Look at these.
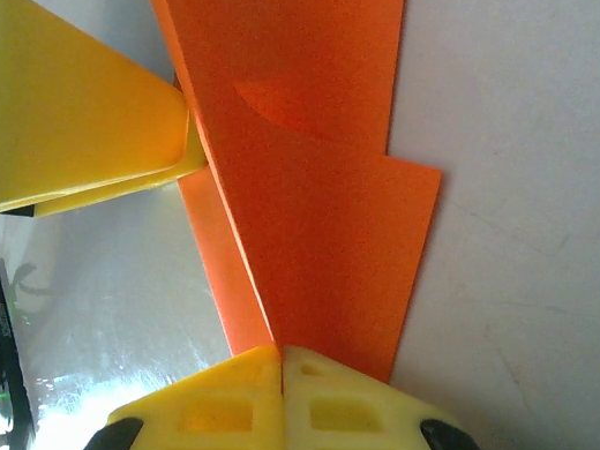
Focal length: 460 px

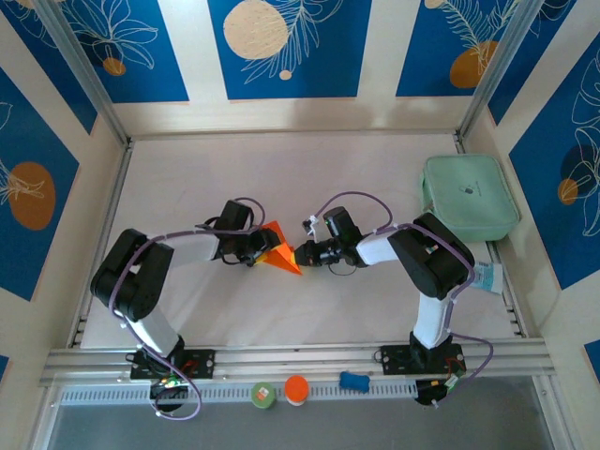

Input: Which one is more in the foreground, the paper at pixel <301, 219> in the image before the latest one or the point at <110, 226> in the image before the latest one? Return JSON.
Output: {"result": "paper at pixel <301, 219> in the image before the latest one"}
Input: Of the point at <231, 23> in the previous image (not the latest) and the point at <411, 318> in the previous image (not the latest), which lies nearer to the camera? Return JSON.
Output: {"result": "point at <411, 318> in the previous image (not the latest)"}
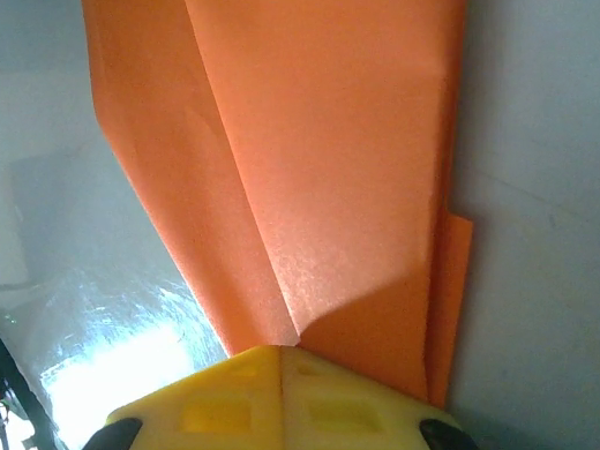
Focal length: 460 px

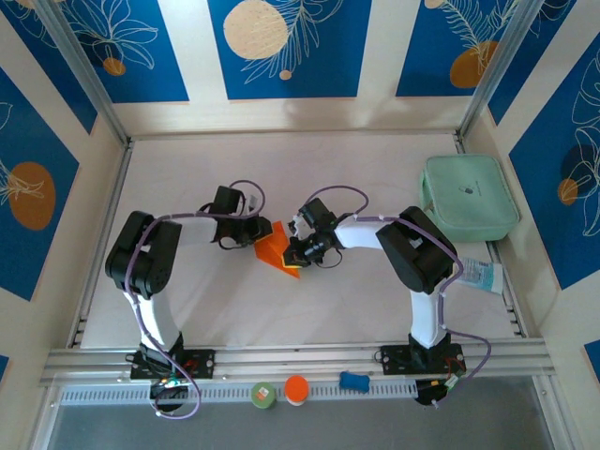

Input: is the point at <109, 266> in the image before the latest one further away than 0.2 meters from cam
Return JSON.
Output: {"result": false}
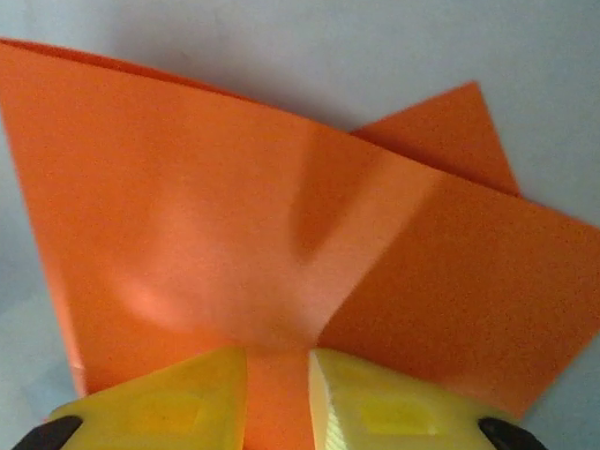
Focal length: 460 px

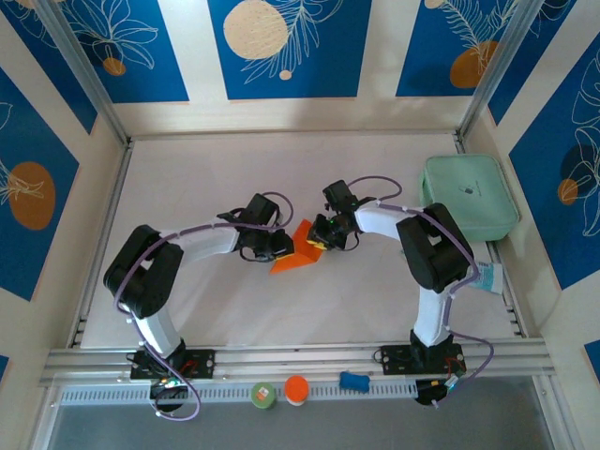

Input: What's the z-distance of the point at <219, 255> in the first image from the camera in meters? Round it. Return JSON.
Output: {"result_m": 0.13}
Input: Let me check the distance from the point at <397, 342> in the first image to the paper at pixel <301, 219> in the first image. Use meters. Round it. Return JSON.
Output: {"result_m": 0.03}
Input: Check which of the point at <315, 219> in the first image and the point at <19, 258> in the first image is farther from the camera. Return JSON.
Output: {"result": "point at <19, 258> in the first image"}
